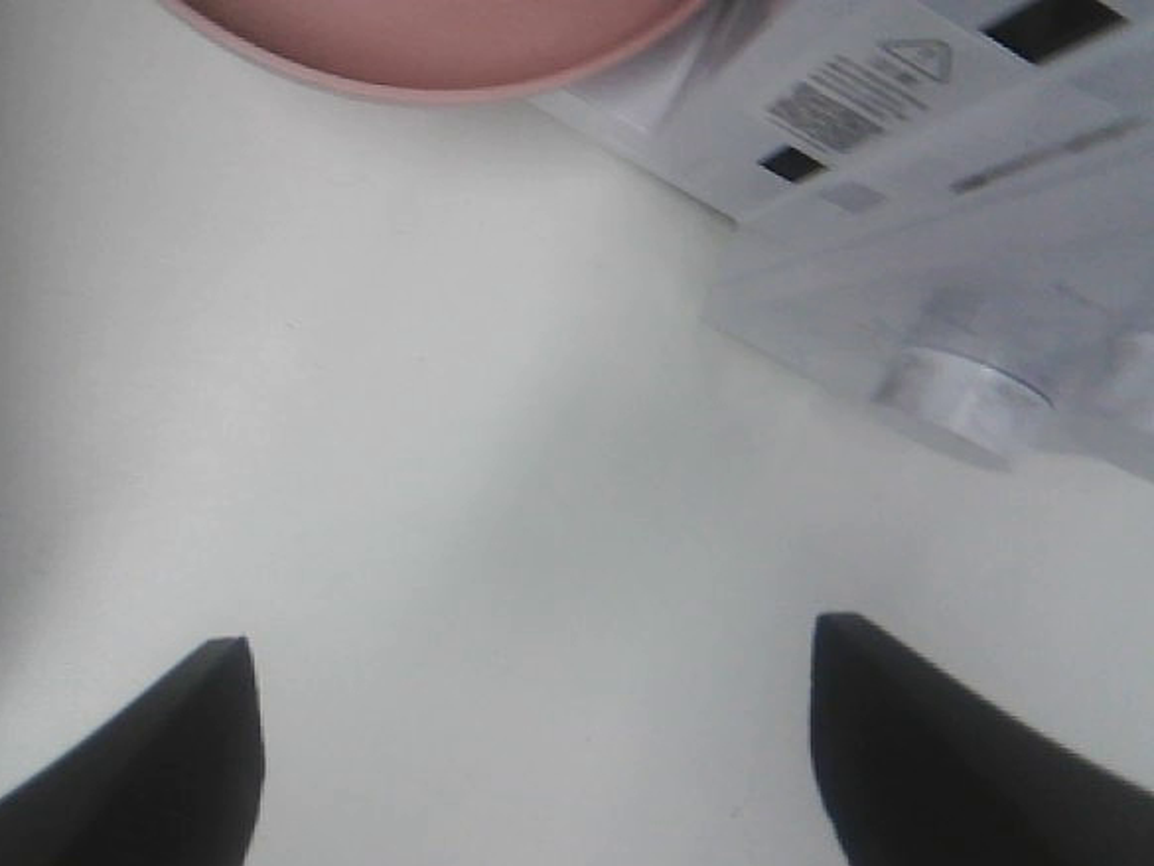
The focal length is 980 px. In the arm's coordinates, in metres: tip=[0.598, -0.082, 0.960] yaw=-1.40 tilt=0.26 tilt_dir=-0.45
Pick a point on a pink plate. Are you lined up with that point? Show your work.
Pink plate: pixel (411, 50)
Where the gripper would land: (409, 431)
Offset right in the image ≈ 0.000 m
Offset up in the image ≈ 0.117 m
Image right, in the arm's axes = (cos(yaw), sin(yaw)) = (cos(-1.40), sin(-1.40)) = (0.170, -0.985)
Image up, in the arm's axes = (-sin(yaw), cos(yaw)) = (0.985, 0.170)
Move = offset right * image right + offset up * image up = 0.000 * (0.170, -0.985) + 0.117 * (0.985, 0.170) = (0.115, 0.020) m
New position = tip + move = (0.598, -0.082) + (0.115, 0.020) = (0.713, -0.062) m
Distance to move = sqrt(0.115^2 + 0.020^2) = 0.117 m
Lined up (within 0.02 m)? 0.117 >= 0.02, so no
